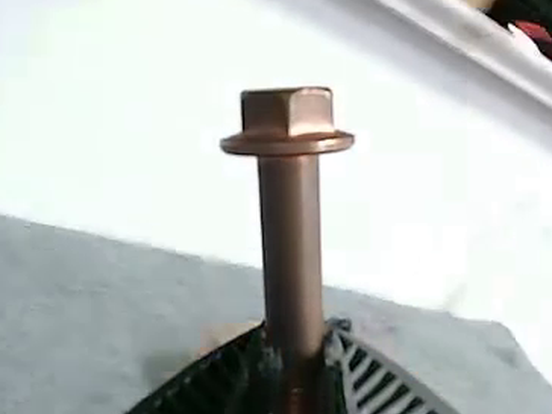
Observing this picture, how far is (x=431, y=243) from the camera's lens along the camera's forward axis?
66.5 centimetres

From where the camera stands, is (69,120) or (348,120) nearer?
(69,120)

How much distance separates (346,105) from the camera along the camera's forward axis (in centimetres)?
52.9

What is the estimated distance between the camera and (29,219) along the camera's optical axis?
0.459 metres

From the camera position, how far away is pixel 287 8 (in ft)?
1.515

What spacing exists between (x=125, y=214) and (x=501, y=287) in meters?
0.452

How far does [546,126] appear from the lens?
640mm

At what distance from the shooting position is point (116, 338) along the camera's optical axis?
426 millimetres

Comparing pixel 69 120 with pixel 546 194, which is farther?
pixel 546 194

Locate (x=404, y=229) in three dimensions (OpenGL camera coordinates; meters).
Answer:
(0.120, -0.021, -0.637)

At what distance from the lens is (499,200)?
2.213ft

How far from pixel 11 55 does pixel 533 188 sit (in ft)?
1.653

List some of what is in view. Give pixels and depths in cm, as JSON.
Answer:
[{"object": "bolt", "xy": [290, 266], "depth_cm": 12.4}]

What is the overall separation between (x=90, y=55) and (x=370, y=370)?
351 mm

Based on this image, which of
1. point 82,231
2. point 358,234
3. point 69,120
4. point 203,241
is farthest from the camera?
point 358,234

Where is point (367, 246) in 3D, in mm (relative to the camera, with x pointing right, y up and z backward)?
(85, -36, -627)

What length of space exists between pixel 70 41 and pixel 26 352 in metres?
0.181

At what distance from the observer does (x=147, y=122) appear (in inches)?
18.18
